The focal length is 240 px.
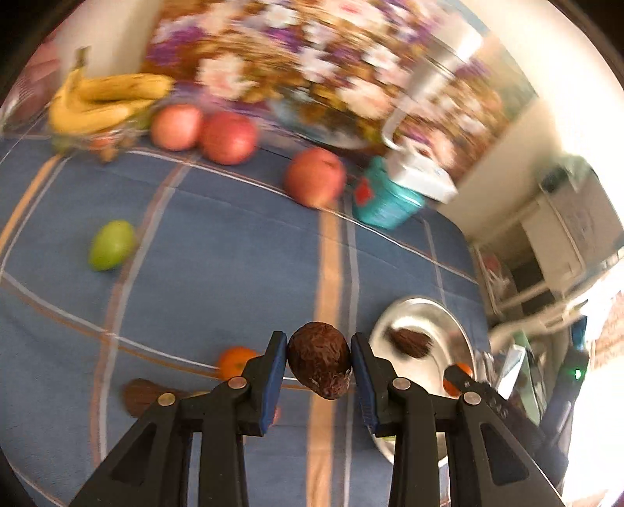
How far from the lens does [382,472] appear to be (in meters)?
0.191

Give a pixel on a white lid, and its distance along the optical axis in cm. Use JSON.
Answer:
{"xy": [421, 173], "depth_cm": 27.0}

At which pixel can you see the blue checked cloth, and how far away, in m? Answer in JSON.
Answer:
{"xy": [218, 250], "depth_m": 0.220}

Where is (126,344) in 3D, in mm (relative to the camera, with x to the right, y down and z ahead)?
(-156, 58, 146)

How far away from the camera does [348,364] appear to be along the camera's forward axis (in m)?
0.110

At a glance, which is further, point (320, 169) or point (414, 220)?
point (414, 220)

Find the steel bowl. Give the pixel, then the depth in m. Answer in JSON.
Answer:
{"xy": [449, 324], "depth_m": 0.309}

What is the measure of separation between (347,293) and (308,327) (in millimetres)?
157

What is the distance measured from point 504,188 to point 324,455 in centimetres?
61.6

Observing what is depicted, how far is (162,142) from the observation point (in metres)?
0.222

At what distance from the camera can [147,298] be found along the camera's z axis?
0.171 metres

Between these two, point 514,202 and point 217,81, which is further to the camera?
point 514,202

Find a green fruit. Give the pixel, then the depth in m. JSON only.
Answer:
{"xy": [111, 245], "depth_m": 0.146}

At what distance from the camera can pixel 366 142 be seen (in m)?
0.314

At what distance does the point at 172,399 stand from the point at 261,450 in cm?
14.6

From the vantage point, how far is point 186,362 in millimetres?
167

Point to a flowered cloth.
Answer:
(312, 59)

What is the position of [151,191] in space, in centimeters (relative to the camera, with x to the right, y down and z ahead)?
(-18.0, -9.0, 20.6)

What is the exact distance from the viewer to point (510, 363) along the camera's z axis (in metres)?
0.281

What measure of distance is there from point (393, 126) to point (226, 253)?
11.32 inches

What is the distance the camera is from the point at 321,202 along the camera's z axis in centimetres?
28.7

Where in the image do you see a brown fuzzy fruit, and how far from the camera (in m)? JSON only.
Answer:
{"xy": [319, 361], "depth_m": 0.104}

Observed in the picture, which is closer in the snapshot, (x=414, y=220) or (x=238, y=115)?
(x=238, y=115)
